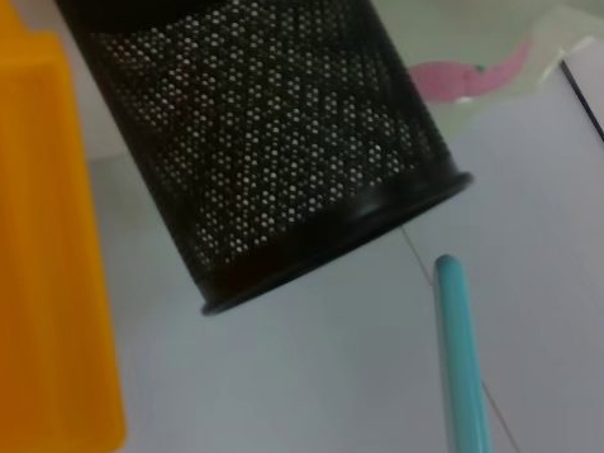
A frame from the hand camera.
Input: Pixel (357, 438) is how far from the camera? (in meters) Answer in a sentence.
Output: In camera coordinates, pixel (357, 438) has a depth of 0.436 meters.
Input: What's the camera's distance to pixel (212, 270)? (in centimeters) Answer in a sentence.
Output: From where the picture was taken, pixel (212, 270) is about 19.4 centimeters away.
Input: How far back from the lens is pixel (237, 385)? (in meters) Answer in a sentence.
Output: The distance from the camera to pixel (237, 385) is 0.396 meters.
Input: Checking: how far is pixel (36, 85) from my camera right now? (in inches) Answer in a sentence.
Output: The range from the camera to pixel (36, 85) is 4.7 inches.
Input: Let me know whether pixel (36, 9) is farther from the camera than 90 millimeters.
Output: Yes
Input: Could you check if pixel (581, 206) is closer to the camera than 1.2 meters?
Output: Yes
